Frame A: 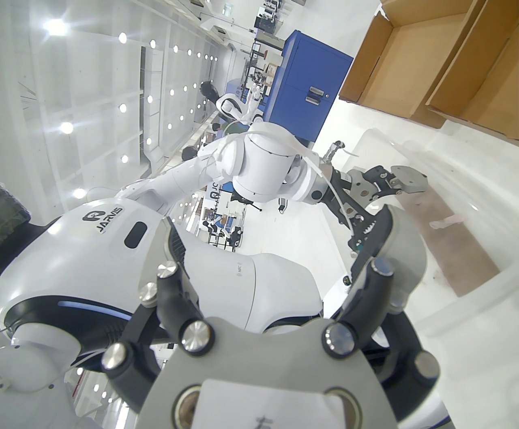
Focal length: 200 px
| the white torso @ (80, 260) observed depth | 0.3 meters |
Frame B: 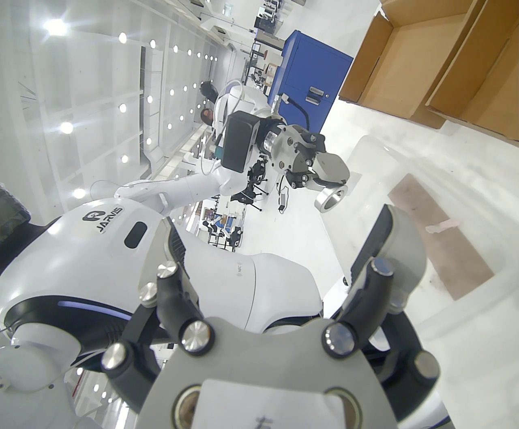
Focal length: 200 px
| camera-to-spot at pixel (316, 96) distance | 1.4 meters |
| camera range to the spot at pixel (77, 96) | 2.8 meters |
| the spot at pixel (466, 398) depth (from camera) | 0.2 meters |
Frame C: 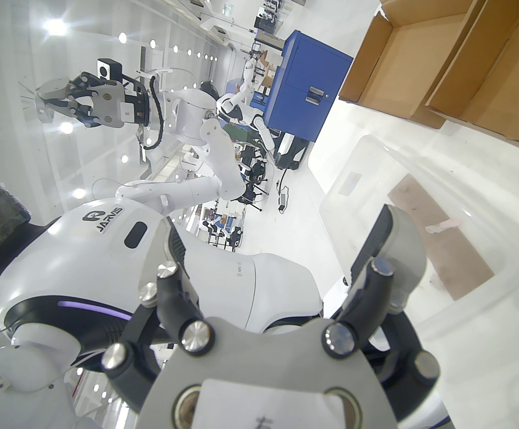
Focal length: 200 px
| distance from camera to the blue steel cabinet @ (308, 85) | 1.3 meters |
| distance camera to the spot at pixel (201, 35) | 5.5 meters |
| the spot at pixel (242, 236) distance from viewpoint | 4.5 meters |
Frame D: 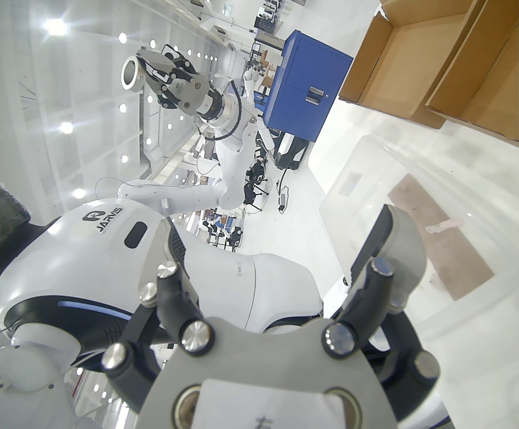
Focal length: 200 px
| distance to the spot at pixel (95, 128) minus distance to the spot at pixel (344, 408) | 3.3 meters |
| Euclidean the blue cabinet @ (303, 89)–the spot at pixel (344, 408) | 1.5 meters |
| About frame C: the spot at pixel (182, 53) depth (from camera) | 5.1 meters |
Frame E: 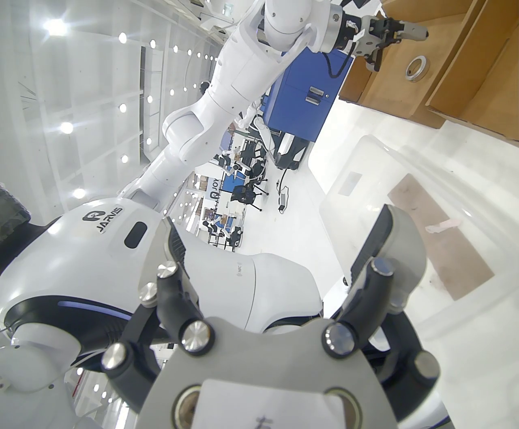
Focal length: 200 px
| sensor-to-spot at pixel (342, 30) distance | 0.3 meters |
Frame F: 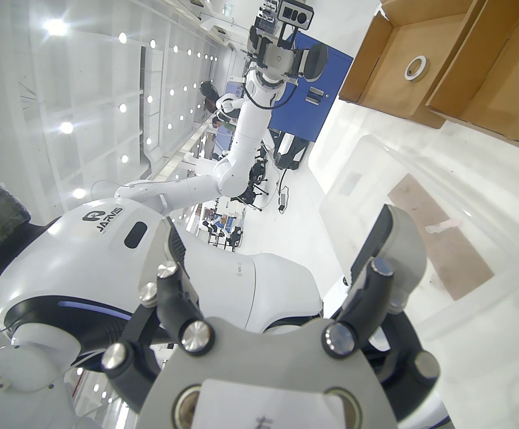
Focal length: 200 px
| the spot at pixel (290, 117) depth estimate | 1.4 meters |
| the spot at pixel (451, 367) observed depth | 0.2 meters |
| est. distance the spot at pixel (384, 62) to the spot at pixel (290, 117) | 0.9 meters |
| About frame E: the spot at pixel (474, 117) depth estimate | 0.3 meters |
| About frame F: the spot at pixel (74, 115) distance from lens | 2.9 meters |
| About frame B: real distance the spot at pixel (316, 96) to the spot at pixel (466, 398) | 1.5 meters |
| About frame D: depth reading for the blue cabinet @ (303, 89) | 1.3 meters |
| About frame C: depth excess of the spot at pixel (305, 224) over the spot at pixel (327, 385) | 2.2 meters |
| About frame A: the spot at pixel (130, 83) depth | 3.8 meters |
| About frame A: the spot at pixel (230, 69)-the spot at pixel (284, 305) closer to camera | The spot at pixel (284, 305) |
